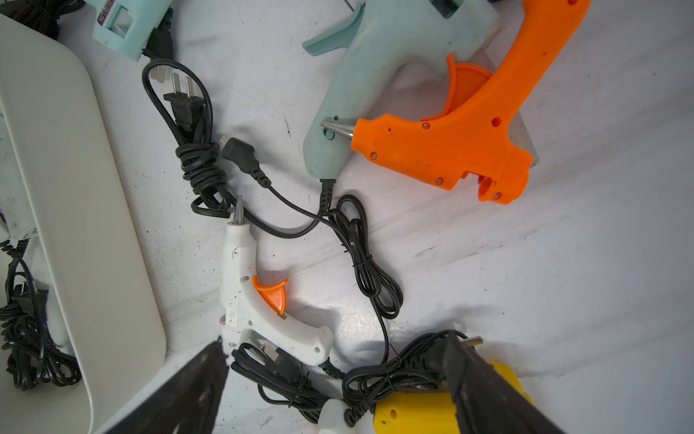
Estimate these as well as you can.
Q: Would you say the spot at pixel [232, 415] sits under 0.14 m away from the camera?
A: no
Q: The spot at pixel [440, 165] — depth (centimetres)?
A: about 14.3 cm
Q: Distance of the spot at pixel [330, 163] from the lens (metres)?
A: about 0.177 m
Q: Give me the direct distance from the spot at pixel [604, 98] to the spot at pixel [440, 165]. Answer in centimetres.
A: about 11.4 cm
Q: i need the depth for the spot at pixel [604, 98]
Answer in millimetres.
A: about 152 mm
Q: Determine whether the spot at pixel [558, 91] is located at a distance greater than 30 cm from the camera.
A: no
